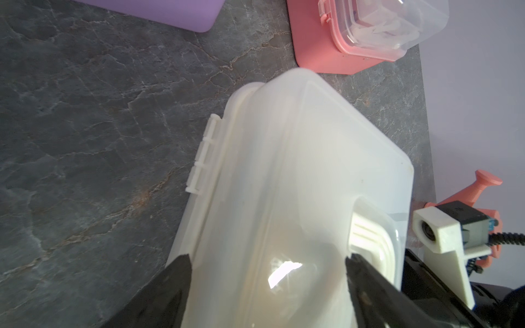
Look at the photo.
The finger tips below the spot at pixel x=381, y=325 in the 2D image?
nope

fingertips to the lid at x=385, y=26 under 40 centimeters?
yep

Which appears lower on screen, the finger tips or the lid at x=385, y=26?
the finger tips

